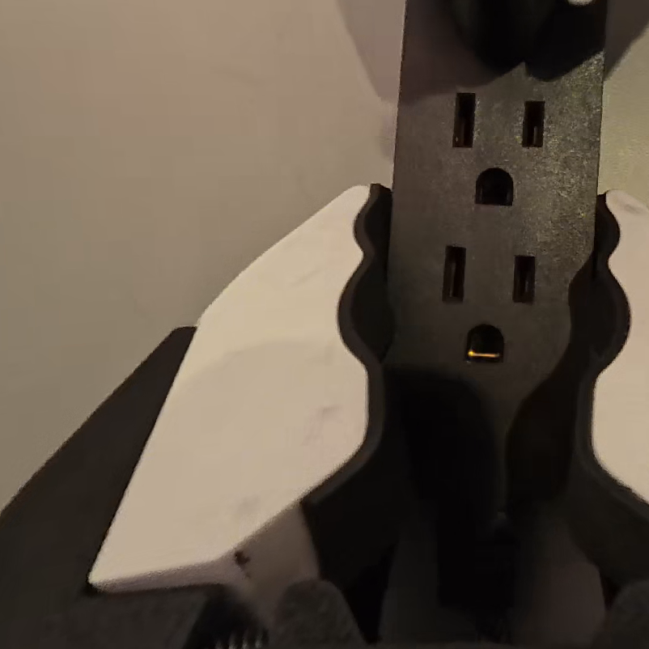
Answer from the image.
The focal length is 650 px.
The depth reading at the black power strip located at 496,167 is 11.3 centimeters.
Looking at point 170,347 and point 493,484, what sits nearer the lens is point 170,347.
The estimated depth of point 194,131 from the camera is 15.8 centimeters.
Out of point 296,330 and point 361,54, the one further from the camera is point 361,54.
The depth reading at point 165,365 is 9.6 centimeters.
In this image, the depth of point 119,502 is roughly 8.0 centimeters.
